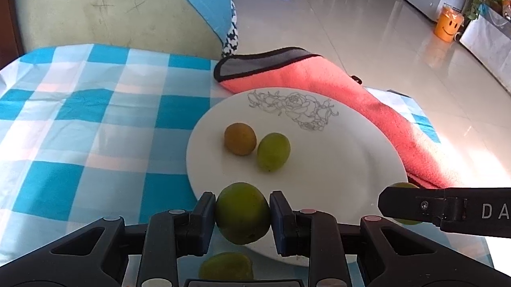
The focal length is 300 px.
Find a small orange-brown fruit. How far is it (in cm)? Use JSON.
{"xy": [239, 139], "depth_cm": 25.5}
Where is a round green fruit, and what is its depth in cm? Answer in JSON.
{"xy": [243, 213], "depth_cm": 13.6}
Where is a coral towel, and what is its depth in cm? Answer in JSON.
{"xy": [345, 99], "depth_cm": 33.6}
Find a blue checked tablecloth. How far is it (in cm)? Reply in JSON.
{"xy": [77, 131], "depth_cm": 26.2}
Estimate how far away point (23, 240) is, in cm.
16.9
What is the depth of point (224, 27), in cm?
39.3
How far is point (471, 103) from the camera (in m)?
1.222
